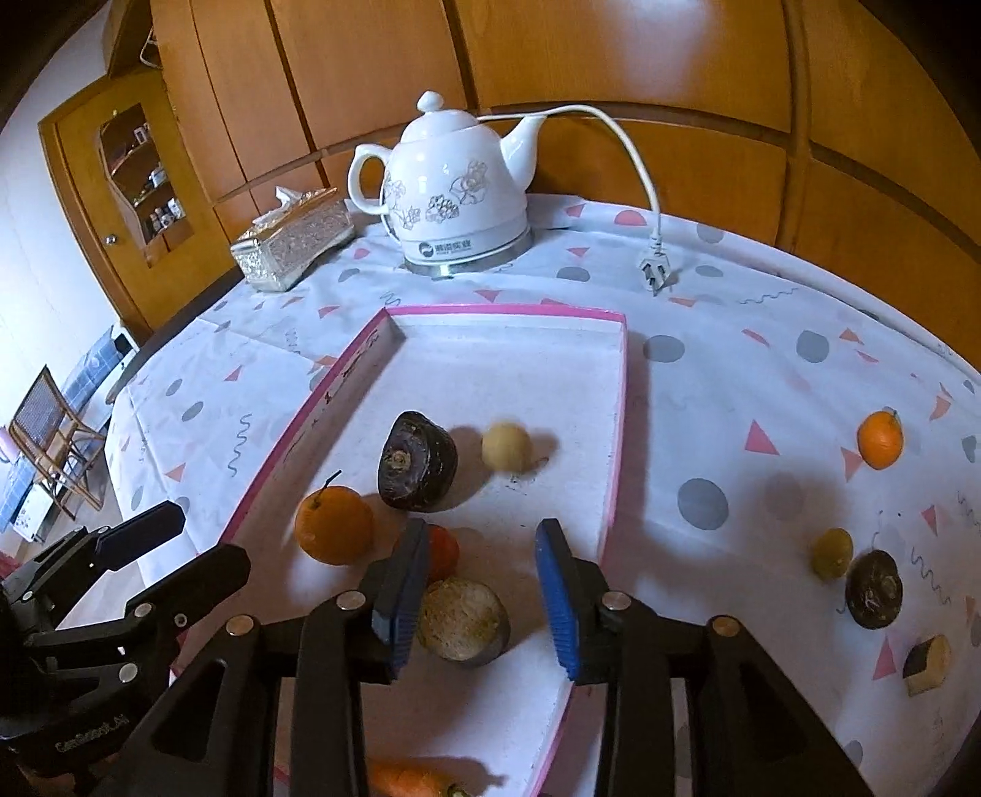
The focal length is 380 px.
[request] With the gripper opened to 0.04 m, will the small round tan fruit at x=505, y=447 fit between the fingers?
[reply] Yes
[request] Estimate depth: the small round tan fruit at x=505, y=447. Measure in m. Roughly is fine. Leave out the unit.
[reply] 0.19
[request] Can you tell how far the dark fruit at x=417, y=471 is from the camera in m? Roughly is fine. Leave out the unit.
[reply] 0.18
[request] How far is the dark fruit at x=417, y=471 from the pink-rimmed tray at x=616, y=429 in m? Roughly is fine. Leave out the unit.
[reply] 0.10
